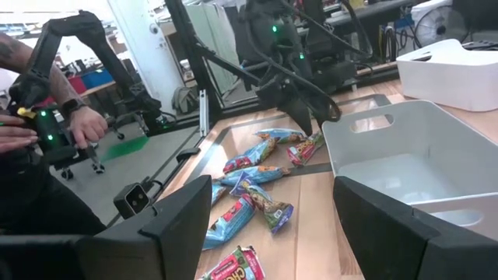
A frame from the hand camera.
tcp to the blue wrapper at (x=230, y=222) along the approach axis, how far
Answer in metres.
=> approximately 0.169 metres
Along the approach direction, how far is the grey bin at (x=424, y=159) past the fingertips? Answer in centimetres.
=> approximately 22.0 centimetres
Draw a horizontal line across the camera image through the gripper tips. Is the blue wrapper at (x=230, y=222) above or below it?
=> below
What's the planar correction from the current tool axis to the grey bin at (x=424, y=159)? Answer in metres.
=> right 0.231 metres; down 0.090 metres
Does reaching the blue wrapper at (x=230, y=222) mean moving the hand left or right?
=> left
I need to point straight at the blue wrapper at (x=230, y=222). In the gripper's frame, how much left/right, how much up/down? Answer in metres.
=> left 0.035 metres; down 0.154 metres
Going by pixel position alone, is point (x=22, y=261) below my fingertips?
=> yes
